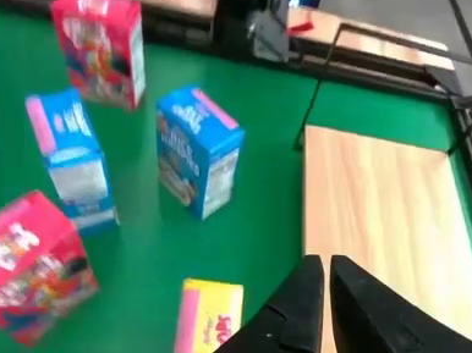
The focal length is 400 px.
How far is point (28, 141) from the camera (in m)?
0.426
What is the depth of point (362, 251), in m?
0.411
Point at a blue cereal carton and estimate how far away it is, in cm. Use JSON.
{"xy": [198, 132], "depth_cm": 33.7}
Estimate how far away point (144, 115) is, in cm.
48.5
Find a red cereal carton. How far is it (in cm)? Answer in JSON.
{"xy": [11, 266], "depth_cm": 24.4}
